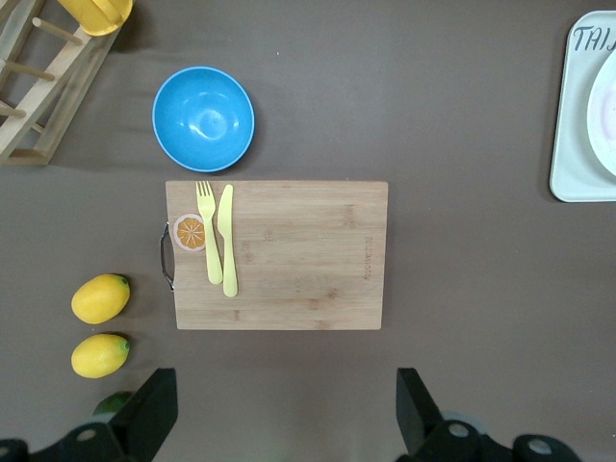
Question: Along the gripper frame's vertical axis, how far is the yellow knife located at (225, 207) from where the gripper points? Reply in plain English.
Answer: Move the gripper 6.9cm up.

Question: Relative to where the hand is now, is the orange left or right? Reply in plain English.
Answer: left

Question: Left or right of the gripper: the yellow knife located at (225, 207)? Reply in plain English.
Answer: Confirmed: left.

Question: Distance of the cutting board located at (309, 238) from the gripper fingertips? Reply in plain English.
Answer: It measures 41.1cm.

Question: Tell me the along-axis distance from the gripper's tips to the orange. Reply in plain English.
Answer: Approximately 40.5cm.

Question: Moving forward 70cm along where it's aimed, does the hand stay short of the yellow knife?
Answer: no

